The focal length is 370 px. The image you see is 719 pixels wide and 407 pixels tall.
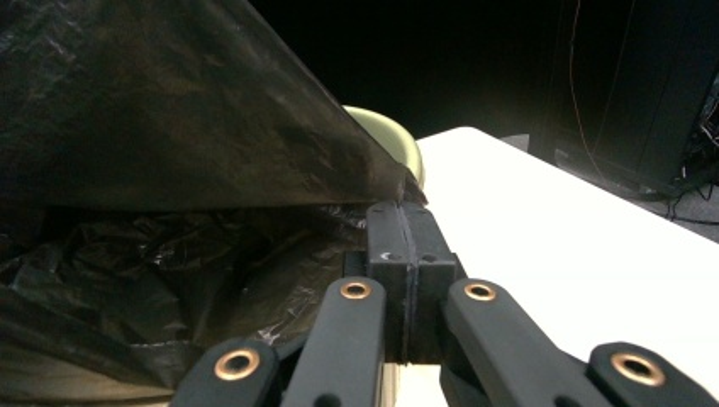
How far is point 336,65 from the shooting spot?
3.857ft

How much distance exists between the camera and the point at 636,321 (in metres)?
0.313

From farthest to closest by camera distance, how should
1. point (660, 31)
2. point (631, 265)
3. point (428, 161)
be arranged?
1. point (660, 31)
2. point (428, 161)
3. point (631, 265)

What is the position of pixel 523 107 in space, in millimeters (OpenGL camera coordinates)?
(679, 396, -1519)

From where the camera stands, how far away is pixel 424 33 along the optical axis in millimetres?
1223

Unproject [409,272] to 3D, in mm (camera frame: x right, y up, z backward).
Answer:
(11, -15, -79)

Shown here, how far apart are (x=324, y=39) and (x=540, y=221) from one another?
91.9 centimetres

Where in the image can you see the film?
[170, 128]

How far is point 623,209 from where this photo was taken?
17.23 inches

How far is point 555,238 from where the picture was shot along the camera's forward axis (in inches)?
16.20

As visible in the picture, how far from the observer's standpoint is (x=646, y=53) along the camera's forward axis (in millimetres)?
1224

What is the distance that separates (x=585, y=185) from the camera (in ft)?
1.596

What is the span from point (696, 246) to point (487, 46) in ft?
3.720

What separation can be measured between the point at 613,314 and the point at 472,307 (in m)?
0.336

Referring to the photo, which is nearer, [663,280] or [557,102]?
[663,280]

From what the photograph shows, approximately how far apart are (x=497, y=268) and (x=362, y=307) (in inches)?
13.88

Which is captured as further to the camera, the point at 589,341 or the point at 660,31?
the point at 660,31

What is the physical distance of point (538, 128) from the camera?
60.98 inches
